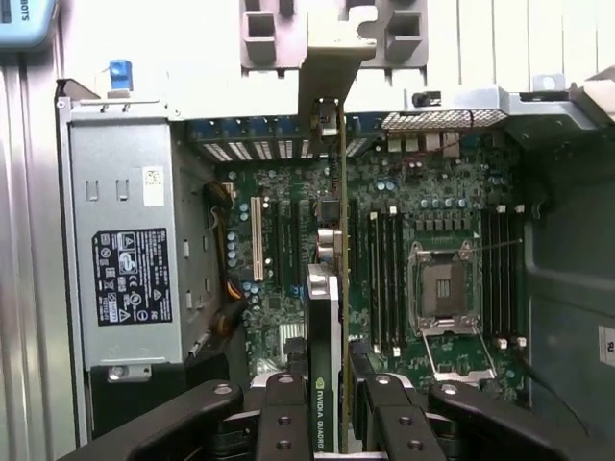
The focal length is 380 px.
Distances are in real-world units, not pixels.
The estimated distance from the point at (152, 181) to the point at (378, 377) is 20 cm.
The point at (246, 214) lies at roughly 39 cm from the camera.
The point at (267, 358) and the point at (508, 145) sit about 35 cm from each other.
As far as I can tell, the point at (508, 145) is 41 cm from the camera.
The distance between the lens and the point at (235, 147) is 32 cm.
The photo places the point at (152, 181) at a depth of 25 cm.
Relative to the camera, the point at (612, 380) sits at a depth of 30 cm.
